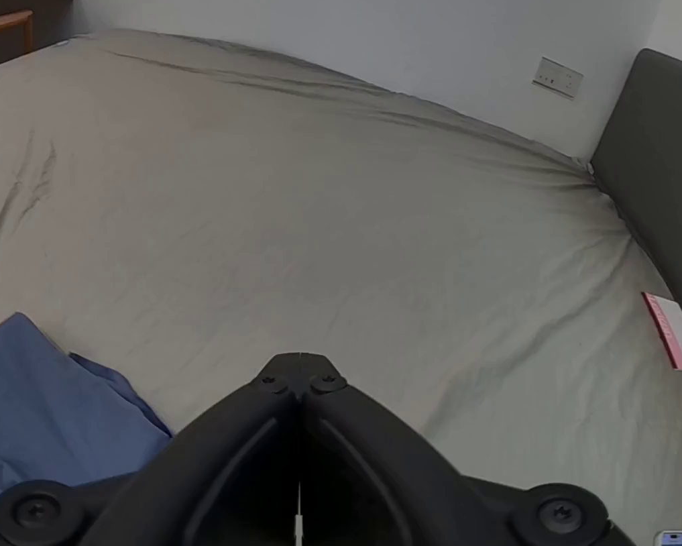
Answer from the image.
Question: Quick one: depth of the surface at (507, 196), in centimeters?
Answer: 82.3

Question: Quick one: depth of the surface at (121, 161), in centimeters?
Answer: 56.3

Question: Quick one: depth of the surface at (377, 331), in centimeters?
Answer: 46.8

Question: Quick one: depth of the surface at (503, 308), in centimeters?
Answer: 55.1

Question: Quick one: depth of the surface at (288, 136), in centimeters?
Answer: 76.9

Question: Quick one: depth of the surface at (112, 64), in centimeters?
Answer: 85.9

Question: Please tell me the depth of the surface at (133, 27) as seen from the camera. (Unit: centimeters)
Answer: 114.9

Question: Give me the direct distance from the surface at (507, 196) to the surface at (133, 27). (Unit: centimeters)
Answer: 150.3

